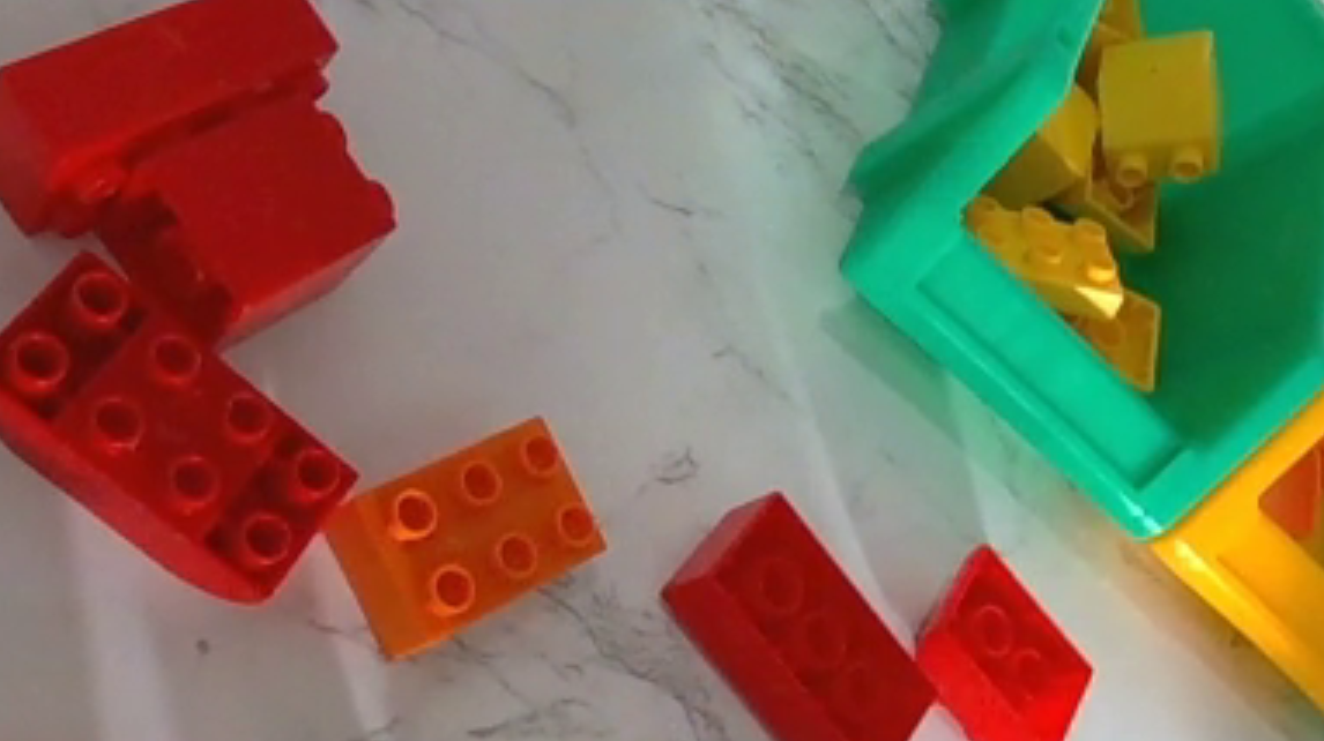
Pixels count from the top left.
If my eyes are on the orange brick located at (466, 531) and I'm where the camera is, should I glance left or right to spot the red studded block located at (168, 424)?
Left.
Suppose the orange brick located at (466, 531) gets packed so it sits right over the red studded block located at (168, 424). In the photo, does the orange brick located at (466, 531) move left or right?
Left.
